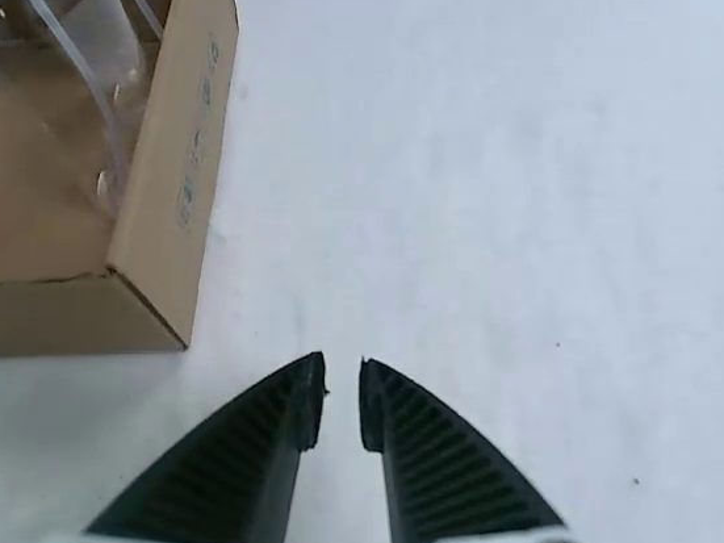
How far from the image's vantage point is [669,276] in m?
0.210

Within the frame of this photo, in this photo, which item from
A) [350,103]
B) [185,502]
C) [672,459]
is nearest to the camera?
[185,502]

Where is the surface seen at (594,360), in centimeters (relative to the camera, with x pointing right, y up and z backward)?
(7.7, -3.0, -19.6)

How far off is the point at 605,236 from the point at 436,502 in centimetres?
15.9

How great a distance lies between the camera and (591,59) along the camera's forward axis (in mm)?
274

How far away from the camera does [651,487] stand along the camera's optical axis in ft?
0.577

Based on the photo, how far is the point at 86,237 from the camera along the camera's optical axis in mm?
247

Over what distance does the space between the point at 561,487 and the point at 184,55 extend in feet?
0.625

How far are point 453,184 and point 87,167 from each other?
0.161 m

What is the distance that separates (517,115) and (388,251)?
0.088 m

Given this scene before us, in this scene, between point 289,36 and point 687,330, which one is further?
point 289,36

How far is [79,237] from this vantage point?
0.810 ft

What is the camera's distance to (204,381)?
20.1cm

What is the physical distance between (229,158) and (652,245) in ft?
0.563

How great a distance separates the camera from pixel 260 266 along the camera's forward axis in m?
0.225

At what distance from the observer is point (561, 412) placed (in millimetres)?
188

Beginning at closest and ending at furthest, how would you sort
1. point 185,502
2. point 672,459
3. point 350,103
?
1. point 185,502
2. point 672,459
3. point 350,103

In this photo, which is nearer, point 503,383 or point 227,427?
point 227,427

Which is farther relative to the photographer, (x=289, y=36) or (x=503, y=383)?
(x=289, y=36)

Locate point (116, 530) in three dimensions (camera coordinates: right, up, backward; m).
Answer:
(-0.034, -0.036, -0.081)

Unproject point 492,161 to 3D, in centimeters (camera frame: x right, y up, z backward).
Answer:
(5.3, 4.5, -24.2)

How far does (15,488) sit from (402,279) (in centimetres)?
14.4

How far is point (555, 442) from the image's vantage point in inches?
7.20
